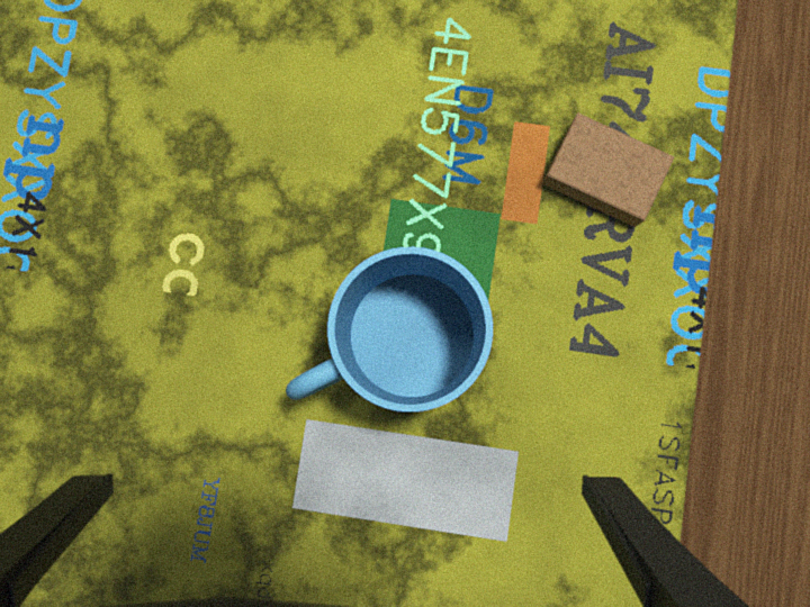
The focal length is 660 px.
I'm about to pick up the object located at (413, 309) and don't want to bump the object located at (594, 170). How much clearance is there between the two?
7.8cm
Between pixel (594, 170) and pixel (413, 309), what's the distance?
12.7cm
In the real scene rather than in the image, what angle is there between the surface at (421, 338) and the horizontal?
0°
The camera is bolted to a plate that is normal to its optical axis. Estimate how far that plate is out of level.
5°
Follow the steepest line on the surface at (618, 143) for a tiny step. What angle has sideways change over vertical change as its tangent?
90°
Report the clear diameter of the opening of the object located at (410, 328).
7.0cm
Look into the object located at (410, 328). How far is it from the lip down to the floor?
7.1cm
